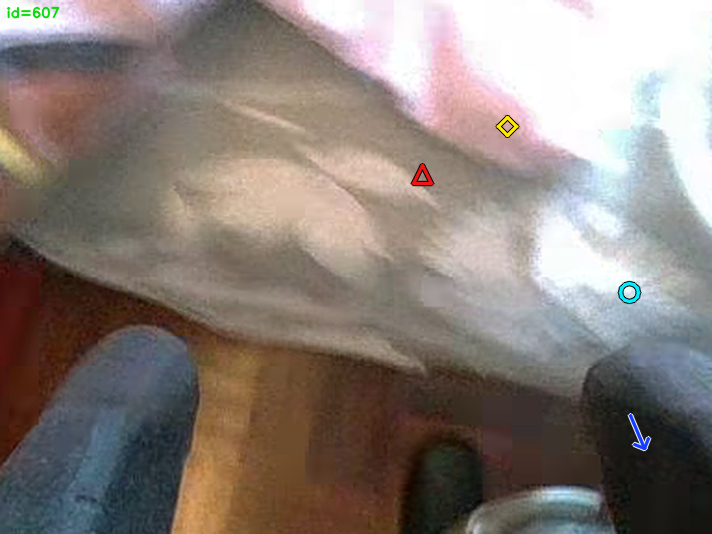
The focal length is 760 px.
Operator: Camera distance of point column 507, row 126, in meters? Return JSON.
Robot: {"estimate_m": 0.239}
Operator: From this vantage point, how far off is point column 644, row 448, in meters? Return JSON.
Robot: {"estimate_m": 0.085}
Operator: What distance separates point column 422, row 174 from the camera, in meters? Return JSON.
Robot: {"estimate_m": 0.245}
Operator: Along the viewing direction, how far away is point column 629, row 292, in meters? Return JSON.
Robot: {"estimate_m": 0.271}
